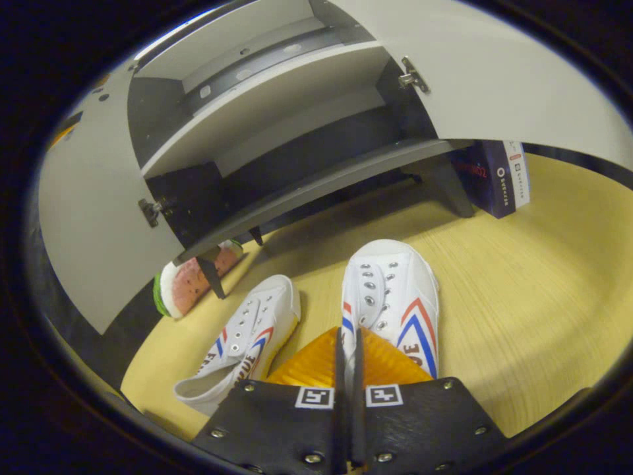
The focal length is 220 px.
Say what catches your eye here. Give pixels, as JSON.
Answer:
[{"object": "wooden floor", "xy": [536, 316]}]

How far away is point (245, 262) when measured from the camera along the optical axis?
50.1cm

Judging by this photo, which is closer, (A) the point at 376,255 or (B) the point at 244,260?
(A) the point at 376,255

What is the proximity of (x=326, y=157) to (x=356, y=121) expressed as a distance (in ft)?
0.41

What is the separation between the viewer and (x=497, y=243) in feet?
0.55

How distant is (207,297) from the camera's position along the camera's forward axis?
42.3 centimetres

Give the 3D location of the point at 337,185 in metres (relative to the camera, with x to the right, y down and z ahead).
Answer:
(0.023, -0.067, 0.230)

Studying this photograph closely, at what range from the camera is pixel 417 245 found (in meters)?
0.24

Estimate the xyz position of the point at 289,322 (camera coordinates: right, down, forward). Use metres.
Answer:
(-0.030, 0.096, 0.196)

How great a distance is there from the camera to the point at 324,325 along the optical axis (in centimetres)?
19.9

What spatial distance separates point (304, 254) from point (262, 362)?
0.822ft

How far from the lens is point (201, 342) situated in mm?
266

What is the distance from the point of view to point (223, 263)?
0.48m

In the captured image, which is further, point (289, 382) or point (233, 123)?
point (233, 123)

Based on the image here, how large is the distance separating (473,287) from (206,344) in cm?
35.8

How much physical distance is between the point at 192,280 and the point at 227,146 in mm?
352

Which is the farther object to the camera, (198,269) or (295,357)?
(198,269)

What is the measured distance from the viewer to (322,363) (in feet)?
0.31
